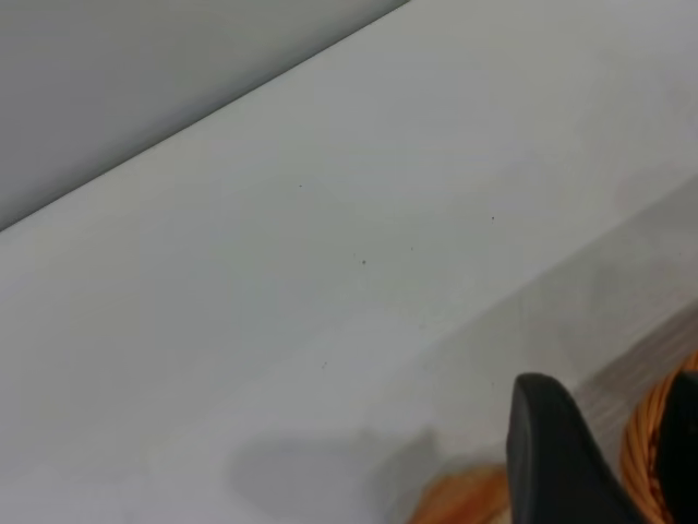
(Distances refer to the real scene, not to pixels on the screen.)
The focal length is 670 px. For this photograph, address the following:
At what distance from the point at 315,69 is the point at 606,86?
169 mm

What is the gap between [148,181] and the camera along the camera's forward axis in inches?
14.62

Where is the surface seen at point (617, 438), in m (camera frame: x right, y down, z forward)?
(0.124, 0.080, 0.320)

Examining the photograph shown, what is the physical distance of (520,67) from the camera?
1.292 ft

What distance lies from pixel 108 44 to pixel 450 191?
0.189 m

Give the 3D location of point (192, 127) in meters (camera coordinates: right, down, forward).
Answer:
(-0.094, -0.082, 0.384)

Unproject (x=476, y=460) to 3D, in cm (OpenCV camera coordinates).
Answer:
(5.7, 9.0, 31.9)

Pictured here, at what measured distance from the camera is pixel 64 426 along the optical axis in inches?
12.88

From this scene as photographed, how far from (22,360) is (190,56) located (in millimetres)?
182

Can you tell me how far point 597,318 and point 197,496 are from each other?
214 mm

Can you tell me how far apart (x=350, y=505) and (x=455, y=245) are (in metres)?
0.142

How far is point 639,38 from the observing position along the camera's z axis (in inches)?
15.74

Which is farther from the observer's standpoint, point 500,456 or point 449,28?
point 449,28

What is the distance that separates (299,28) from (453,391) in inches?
9.14

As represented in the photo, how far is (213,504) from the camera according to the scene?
314 mm

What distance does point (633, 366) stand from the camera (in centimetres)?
33.4

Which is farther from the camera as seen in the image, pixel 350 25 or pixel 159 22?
pixel 350 25

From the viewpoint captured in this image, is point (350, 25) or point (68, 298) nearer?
point (68, 298)

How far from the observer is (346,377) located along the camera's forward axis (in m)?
0.333

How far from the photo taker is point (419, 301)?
0.346m

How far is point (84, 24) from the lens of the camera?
312 mm
